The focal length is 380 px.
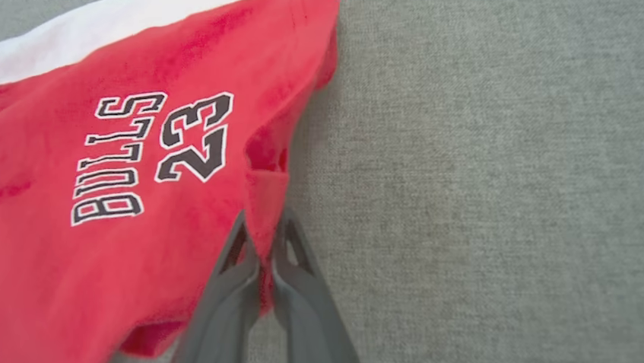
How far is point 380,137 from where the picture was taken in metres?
0.129

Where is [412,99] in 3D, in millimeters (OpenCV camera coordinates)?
(31, -29, 133)

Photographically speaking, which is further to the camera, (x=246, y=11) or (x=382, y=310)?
(x=246, y=11)

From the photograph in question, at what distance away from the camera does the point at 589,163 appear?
4.64 inches

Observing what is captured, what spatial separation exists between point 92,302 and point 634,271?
0.153m

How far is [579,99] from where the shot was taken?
0.412 ft

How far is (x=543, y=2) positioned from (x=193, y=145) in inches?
5.34

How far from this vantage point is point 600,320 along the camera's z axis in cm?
10.4

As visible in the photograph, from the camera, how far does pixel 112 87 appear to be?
0.138 meters

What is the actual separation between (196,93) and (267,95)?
0.101ft

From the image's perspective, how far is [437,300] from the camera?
0.110 metres

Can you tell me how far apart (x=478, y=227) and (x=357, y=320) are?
1.77 inches

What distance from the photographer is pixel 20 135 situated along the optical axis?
0.130 meters

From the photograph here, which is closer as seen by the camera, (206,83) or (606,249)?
(606,249)

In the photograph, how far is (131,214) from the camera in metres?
0.113

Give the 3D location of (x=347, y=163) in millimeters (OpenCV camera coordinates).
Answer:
(8, -6, 128)

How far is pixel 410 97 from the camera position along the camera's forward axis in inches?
5.26

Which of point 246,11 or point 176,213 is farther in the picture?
point 246,11

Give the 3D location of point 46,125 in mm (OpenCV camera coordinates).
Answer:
(-108, -22, 132)

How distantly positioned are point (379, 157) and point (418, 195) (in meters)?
0.017

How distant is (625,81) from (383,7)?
0.085 m
